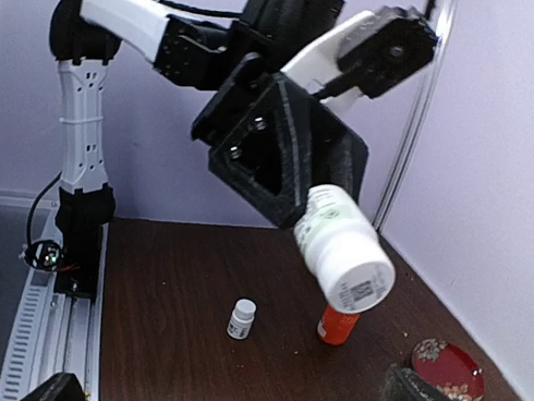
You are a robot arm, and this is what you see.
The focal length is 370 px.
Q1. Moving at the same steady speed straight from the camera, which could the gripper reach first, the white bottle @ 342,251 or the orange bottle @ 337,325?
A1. The white bottle

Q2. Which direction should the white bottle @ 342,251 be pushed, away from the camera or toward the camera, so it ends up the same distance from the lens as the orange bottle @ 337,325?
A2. Away from the camera

